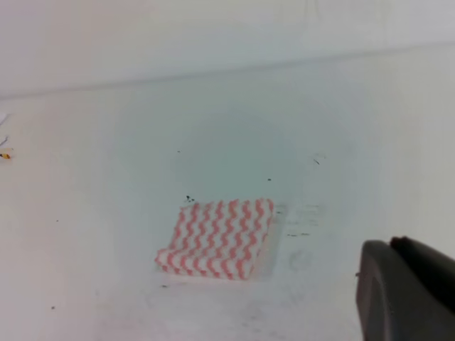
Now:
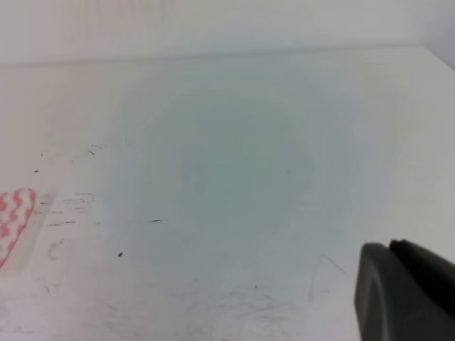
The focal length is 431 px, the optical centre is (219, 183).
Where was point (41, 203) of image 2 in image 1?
[277, 212]
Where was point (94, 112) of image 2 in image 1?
[314, 118]
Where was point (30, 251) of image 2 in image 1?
[273, 258]
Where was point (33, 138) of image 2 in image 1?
[261, 146]
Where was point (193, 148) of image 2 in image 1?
[423, 159]
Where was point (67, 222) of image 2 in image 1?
[302, 234]
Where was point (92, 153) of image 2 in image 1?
[317, 163]
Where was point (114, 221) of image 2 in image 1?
[346, 237]
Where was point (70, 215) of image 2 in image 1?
[304, 227]
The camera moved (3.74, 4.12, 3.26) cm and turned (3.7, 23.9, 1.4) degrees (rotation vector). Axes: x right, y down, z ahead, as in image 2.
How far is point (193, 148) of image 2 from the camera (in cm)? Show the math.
Same point in image 1: (423, 159)
Lens distortion: small
With the camera's turn undone = (423, 159) rotated by (-3.7, -23.9, -1.4) degrees = (229, 186)
Parallax in y = 186 - 148 = 38 px
Pixels from centre = 186 - 183 = 3 px
Depth = (focal length × move down - pixels from centre × move ahead) / parallax = (431 × 4.12 - 3 × 3.26) / 38 = (1775.72 - 9.78) / 38 = 1765.94 / 38 = 46.5 cm
